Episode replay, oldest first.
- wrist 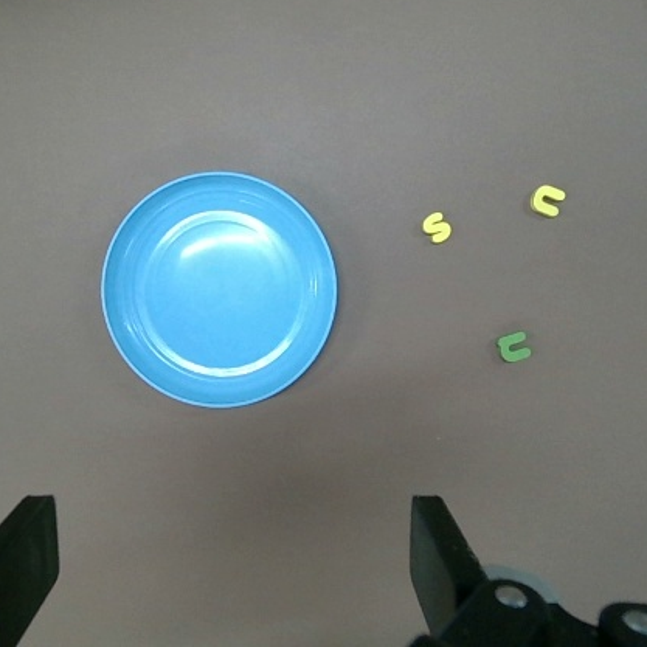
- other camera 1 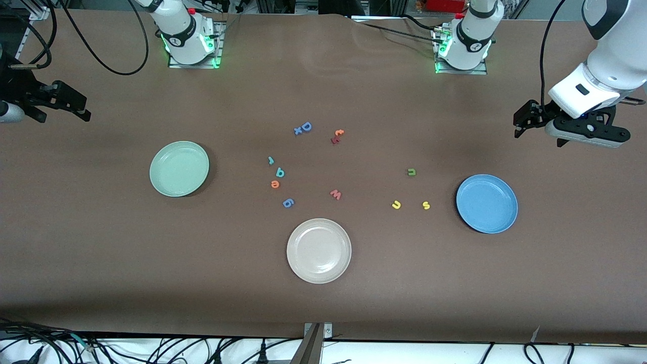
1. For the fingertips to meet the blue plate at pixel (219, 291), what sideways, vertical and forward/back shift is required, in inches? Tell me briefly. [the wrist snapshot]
The move is 1.5 in to the left, 0.9 in up and 14.2 in forward.
